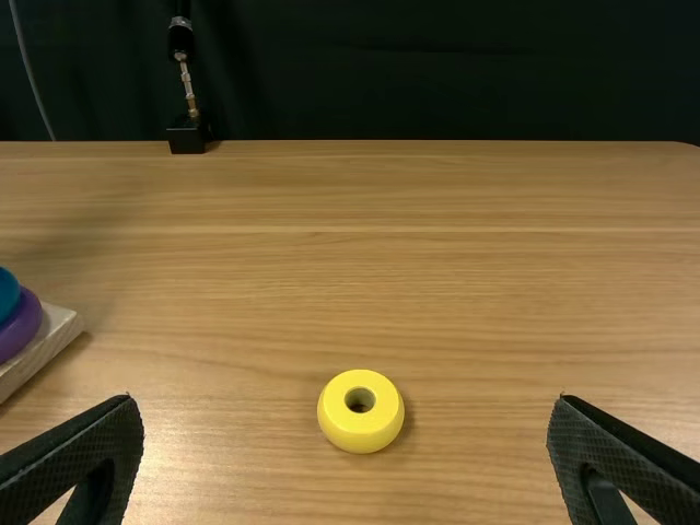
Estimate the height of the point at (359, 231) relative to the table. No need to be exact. Its height is 0 centimetres.
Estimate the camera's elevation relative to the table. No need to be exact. It's 23 centimetres up.
